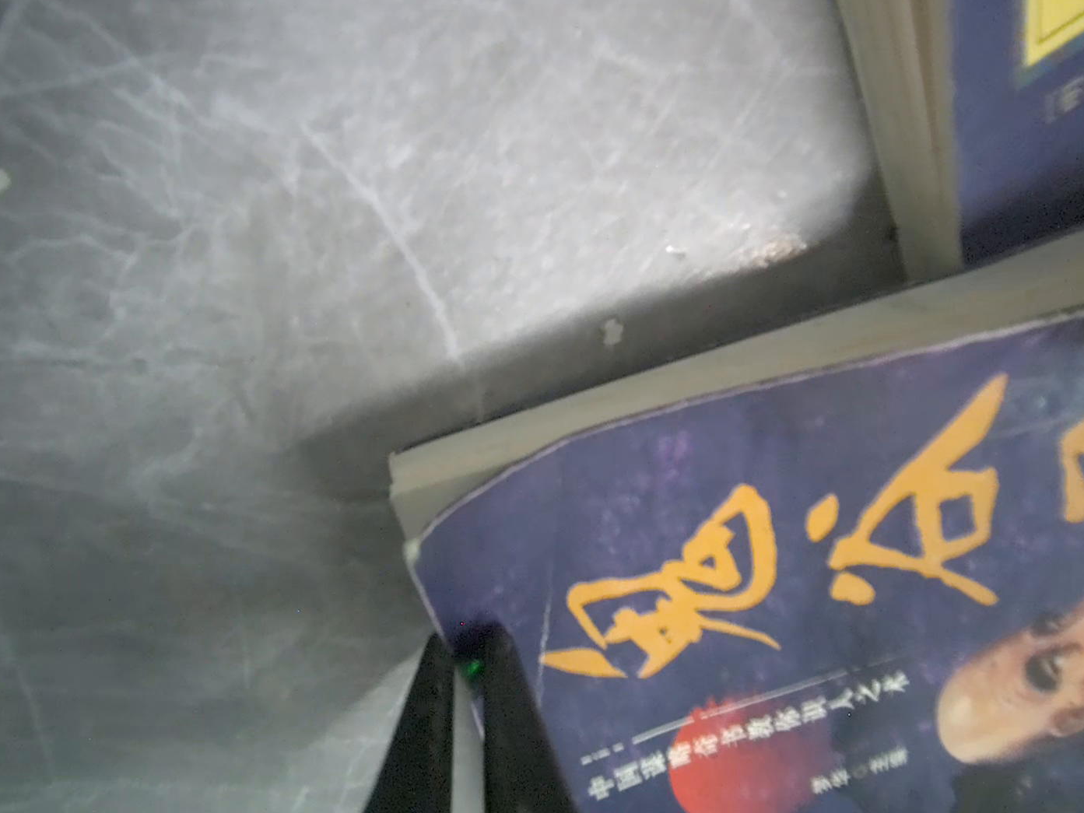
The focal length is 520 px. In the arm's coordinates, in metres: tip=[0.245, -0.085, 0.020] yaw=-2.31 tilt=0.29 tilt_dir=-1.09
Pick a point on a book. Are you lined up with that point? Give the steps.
Book: pixel (1045, 19)
Going straight down, the gripper lands at: (461, 611)
Gap right in the image: about 0.088 m
Gap up in the image: about 0.101 m
Image right, in the arm's axes = (cos(yaw), sin(yaw)) = (cos(-2.31), sin(-2.31)) = (-0.674, -0.739)
Image up, in the arm's axes = (-sin(yaw), cos(yaw)) = (0.739, -0.674)
Move = gap right * image right + gap up * image up = 0.088 * (-0.674, -0.739) + 0.101 * (0.739, -0.674) = (0.015, -0.133) m
New position = tip + move = (0.245, -0.085) + (0.015, -0.133) = (0.260, -0.218) m
Length of the move = sqrt(0.015^2 + (-0.133)^2) = 0.134 m
Lined up (within 0.02 m)? 0.134 >= 0.02, so no
